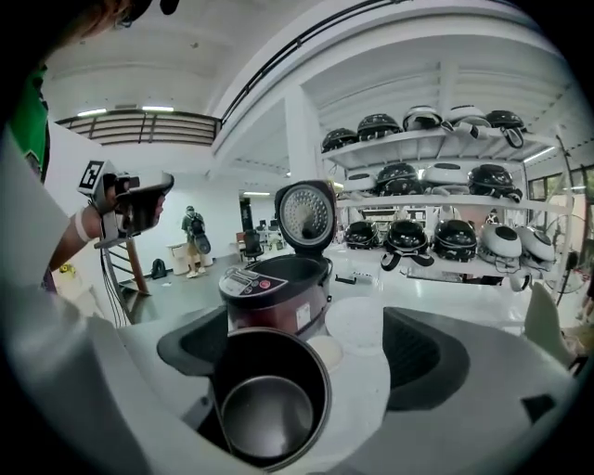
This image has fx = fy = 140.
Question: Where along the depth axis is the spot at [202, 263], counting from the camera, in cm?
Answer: 304.1 centimetres

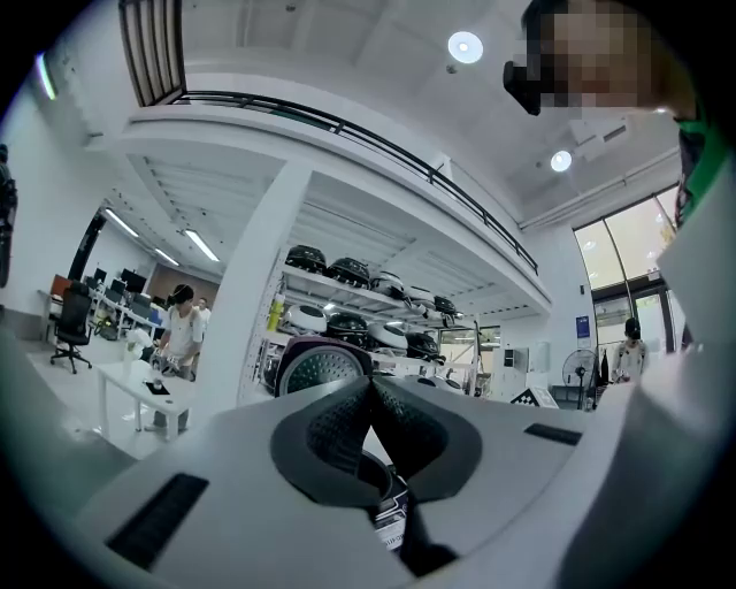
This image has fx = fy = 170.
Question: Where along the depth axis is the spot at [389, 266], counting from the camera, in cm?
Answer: 284.8 centimetres

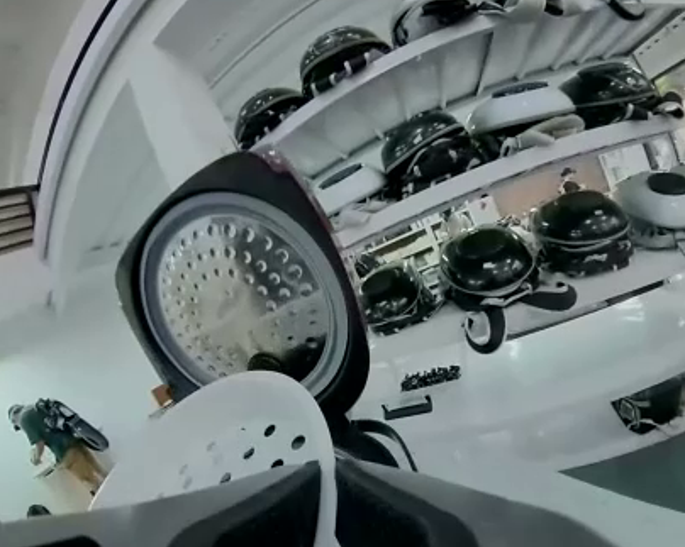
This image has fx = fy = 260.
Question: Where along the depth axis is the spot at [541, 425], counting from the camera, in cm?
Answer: 67.2 centimetres

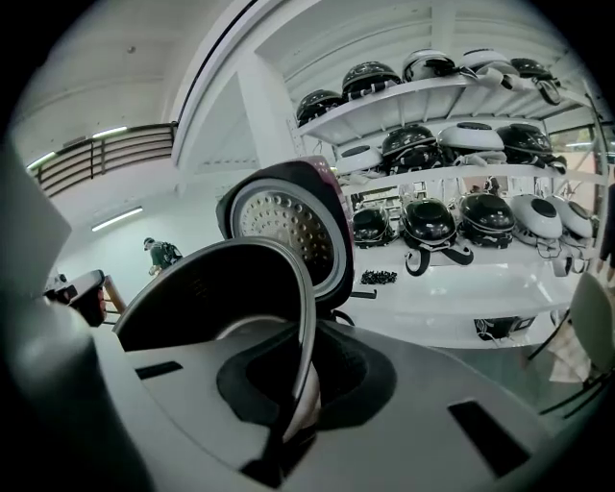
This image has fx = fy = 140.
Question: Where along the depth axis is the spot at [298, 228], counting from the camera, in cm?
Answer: 21.8 centimetres

